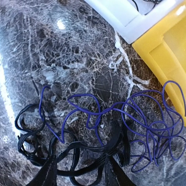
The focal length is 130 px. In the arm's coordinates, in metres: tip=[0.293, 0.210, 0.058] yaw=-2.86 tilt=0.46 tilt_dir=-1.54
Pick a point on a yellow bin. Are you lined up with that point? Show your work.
Yellow bin: pixel (177, 50)
Going straight down, the gripper lands at: (76, 141)
Gap right in the image ~ 0.140 m
Gap up in the image ~ 0.109 m
Image right, in the arm's axes = (cos(yaw), sin(yaw)) = (cos(-2.86), sin(-2.86)) = (-0.961, -0.278)
Image up, in the arm's axes = (-sin(yaw), cos(yaw)) = (0.278, -0.961)
Move = gap right * image right + gap up * image up = 0.140 * (-0.961, -0.278) + 0.109 * (0.278, -0.961) = (-0.104, -0.144) m
Goal = tip + move = (0.293, 0.210) + (-0.104, -0.144) = (0.189, 0.066) m
Distance to move = sqrt((-0.104)**2 + (-0.144)**2) = 0.178 m
Lined up (within 0.02 m)? 0.178 >= 0.02, so no
